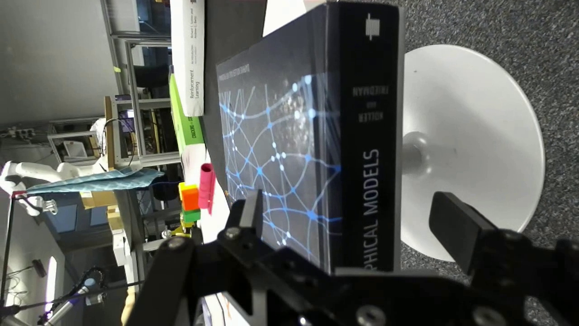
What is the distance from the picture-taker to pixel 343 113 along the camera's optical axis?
0.139m

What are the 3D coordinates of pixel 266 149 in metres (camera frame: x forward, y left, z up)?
(0.212, 0.013, 0.009)

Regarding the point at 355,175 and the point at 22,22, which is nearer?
the point at 355,175

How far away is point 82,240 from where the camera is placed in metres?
4.754

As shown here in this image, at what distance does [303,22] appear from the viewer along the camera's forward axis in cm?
14.5

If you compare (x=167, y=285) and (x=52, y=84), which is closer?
(x=167, y=285)

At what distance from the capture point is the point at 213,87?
0.540 m

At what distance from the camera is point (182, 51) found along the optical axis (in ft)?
1.813

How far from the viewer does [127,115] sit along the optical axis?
3194 millimetres

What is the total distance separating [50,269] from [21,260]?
0.580 metres

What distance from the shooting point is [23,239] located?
12.765 ft

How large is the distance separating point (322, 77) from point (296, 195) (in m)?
0.070

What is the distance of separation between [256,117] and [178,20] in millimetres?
429

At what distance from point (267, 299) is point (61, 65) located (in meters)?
4.753

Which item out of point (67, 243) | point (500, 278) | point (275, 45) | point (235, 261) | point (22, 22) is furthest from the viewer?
point (67, 243)

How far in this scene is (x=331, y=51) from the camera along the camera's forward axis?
0.438 ft

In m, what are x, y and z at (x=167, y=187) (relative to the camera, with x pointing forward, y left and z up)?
(4.234, 1.603, -0.344)

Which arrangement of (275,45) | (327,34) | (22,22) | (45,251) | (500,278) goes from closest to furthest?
(500,278) → (327,34) → (275,45) → (22,22) → (45,251)

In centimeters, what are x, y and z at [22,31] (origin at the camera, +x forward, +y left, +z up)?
(340.4, 287.7, 144.4)

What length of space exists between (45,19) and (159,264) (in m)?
4.514

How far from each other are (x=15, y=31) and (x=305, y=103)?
4589 millimetres

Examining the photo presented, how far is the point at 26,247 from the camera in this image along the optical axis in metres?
3.919

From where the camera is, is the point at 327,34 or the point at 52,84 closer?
the point at 327,34
